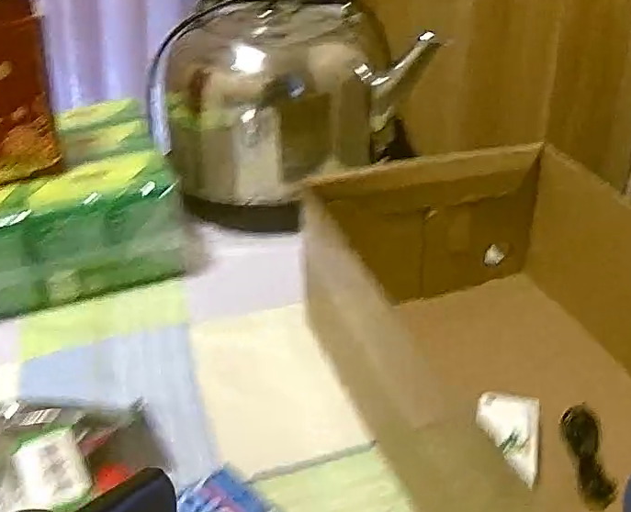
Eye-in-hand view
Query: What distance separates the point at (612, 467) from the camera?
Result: approx. 40.8 cm
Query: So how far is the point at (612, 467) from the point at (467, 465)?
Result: approx. 17.4 cm
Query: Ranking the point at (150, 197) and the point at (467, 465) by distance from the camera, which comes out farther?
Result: the point at (150, 197)
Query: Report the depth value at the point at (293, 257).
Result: approx. 64.1 cm
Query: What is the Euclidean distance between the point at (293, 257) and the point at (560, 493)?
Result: approx. 33.7 cm
